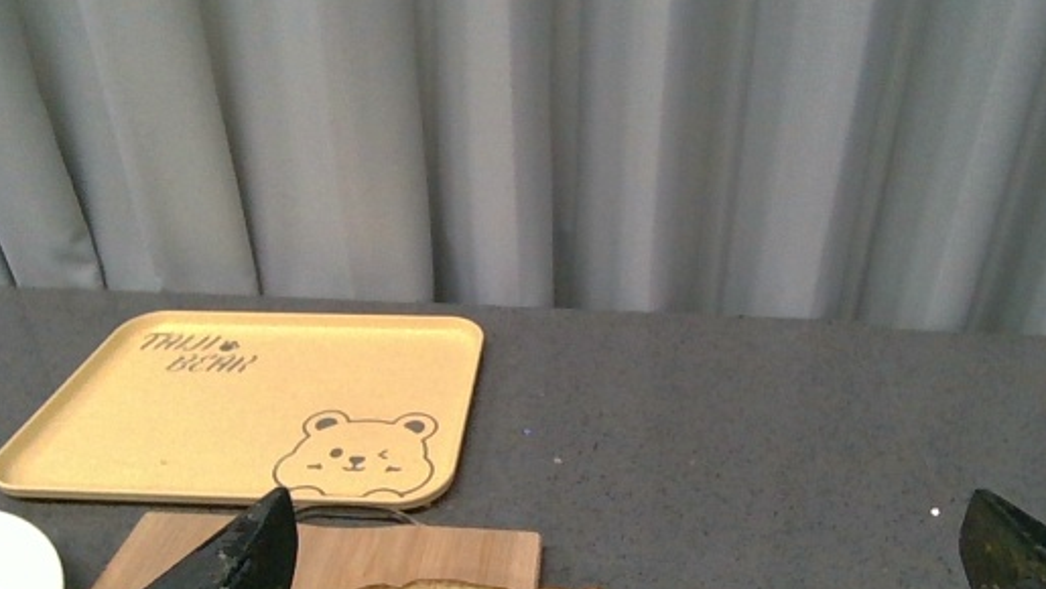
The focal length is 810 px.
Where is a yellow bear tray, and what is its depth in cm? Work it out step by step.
Location: (216, 409)
Edges: (44, 403), (467, 412)
Size in the image = √((467 - 44)² + (412 - 403)²) = 423 px
True size ≈ 30.9 cm
Distance = focal length · true size / size in the image = 810 · 30.9 / 423 = 59.2 cm
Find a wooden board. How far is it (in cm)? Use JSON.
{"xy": [338, 561], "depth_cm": 44.8}
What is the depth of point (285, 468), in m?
0.535
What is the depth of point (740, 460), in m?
0.546
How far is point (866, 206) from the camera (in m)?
0.693
